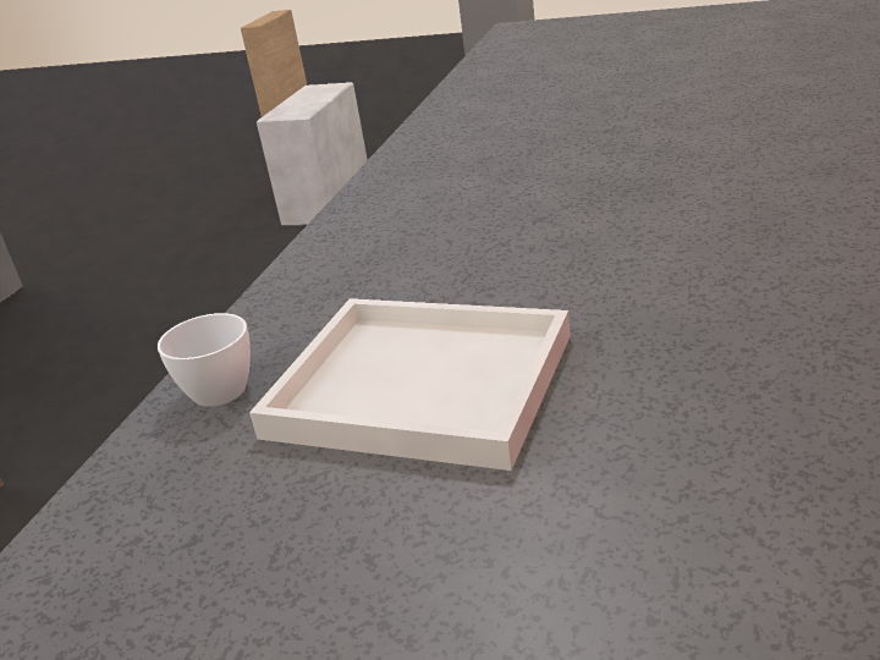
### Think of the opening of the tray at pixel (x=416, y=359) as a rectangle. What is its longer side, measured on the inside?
roughly 15.5 cm

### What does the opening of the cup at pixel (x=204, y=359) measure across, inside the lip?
roughly 5.7 cm

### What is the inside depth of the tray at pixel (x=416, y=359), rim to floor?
roughly 1.4 cm

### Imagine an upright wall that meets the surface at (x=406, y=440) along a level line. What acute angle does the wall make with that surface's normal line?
roughly 90 deg

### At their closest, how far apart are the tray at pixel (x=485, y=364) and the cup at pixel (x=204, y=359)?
roughly 3.0 cm

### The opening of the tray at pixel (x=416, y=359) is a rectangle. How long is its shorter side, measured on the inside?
roughly 13.5 cm

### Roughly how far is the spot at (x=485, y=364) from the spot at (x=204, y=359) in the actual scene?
roughly 18.5 cm

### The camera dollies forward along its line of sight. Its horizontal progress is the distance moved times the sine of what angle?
roughly 60 deg

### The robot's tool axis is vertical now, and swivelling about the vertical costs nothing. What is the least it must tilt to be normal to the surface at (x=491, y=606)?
roughly 0 deg

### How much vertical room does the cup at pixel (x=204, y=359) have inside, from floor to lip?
roughly 4.1 cm

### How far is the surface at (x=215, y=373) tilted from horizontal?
roughly 80 deg

